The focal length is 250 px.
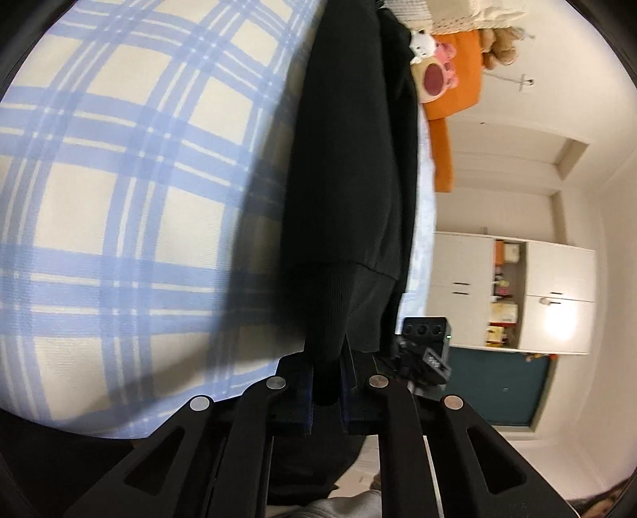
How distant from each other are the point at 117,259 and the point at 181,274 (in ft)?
0.111

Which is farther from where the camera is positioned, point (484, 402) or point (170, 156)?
point (484, 402)

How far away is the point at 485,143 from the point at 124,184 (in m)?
2.544

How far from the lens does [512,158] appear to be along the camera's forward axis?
5.734 feet

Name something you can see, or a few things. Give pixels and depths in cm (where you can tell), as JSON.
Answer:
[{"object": "orange cushion", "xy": [464, 83], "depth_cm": 80.4}, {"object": "black sweater", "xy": [342, 167]}]

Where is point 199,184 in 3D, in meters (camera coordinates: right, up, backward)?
(-0.058, 0.042, -0.103)

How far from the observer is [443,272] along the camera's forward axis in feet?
6.604

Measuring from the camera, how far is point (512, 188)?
2072 mm

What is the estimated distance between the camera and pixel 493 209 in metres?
2.217

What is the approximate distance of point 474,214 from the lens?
7.602 ft

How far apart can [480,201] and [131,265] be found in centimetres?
305.3

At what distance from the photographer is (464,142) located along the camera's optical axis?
5.815ft

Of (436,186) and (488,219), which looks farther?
(488,219)

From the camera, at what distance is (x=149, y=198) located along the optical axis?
83mm

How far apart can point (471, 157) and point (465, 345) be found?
6.076 ft

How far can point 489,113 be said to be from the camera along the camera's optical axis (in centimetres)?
123.6

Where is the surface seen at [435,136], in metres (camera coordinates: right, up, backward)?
(0.657, 0.761, -1.124)

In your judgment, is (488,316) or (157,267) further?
(488,316)
